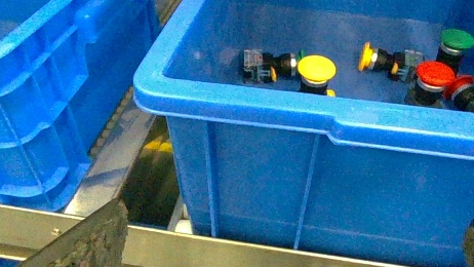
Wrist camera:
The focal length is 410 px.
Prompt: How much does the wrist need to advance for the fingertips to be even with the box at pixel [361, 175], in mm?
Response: around 127 millimetres

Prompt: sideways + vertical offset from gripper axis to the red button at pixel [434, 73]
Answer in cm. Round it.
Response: 19 centimetres right; 10 centimetres down

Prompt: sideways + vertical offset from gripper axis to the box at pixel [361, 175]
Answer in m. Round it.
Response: 0.06 metres right; 0.08 metres down

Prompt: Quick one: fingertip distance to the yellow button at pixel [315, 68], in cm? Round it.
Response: around 34 centimetres

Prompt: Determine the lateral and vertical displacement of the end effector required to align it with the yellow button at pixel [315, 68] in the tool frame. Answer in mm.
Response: 53 millimetres right; 89 millimetres down

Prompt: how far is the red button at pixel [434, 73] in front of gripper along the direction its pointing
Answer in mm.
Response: around 345 millimetres

